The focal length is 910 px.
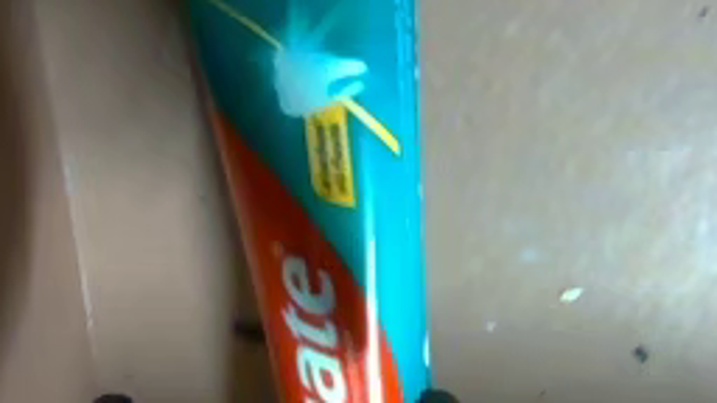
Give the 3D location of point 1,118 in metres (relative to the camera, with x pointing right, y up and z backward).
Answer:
(-0.042, 0.010, -0.103)

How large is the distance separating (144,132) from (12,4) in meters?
0.025

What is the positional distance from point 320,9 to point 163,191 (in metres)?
0.042

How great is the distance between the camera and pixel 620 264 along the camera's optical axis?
0.417ft

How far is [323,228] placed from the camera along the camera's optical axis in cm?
10.6

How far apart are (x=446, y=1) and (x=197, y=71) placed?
33 millimetres

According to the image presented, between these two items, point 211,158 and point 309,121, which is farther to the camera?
point 211,158

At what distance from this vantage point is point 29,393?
0.115 m

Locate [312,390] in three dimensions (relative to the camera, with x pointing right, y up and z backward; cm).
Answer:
(-0.6, -2.3, -11.6)

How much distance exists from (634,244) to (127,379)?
7.7cm

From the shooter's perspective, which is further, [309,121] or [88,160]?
[88,160]

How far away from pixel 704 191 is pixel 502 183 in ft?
0.084

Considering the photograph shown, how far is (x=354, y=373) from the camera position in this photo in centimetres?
11.3

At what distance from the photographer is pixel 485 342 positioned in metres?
0.135

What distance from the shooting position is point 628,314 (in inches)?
5.16

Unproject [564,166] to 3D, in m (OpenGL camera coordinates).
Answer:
(0.026, 0.005, -0.120)

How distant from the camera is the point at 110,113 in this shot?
119mm

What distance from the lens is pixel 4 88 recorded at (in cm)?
10.3

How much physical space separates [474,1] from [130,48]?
4.4cm

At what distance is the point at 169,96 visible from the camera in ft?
0.386
